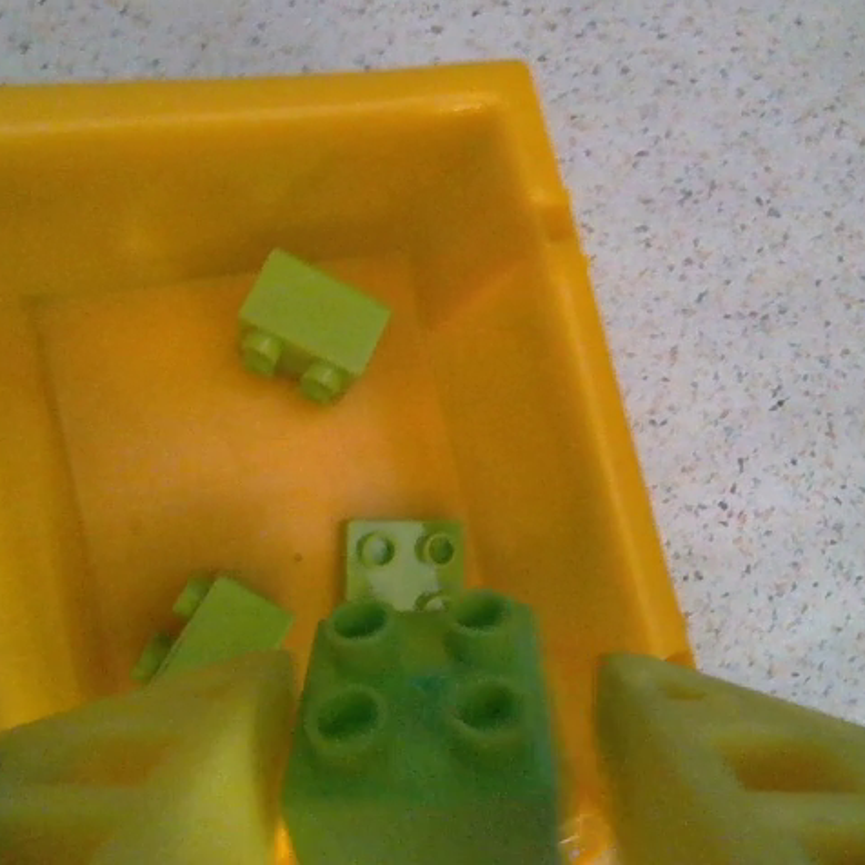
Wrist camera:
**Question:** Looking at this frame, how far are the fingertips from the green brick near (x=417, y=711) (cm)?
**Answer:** approximately 1.3 cm

